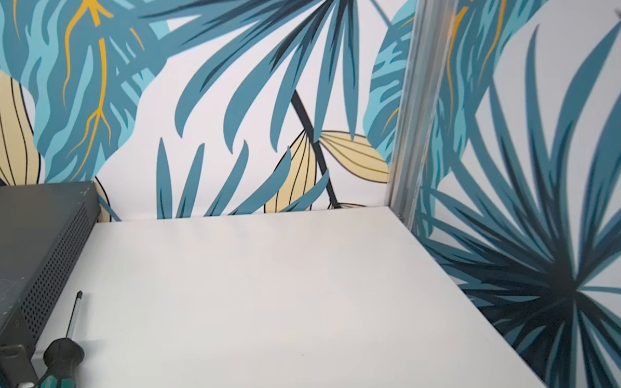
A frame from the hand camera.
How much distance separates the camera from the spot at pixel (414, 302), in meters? 0.351 m from the camera.
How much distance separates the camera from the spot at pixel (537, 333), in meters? 0.344 m from the camera.
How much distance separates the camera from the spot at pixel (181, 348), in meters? 0.273 m from the camera.
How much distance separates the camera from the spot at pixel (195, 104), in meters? 0.457 m from the camera.
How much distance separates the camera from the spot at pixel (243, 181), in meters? 0.508 m from the camera.
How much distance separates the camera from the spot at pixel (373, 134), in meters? 0.532 m from the camera.
